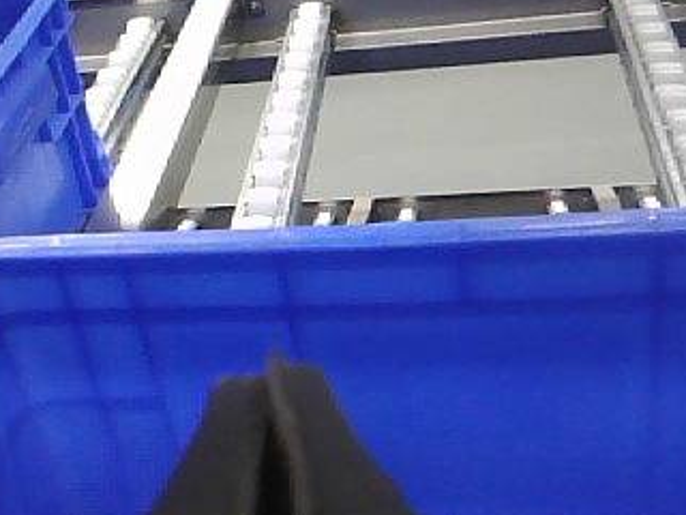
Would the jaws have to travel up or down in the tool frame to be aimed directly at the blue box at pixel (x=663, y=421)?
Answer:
down
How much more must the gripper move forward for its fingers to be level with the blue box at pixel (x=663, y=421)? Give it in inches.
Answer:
~10.5 inches
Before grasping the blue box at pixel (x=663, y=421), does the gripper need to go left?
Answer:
no
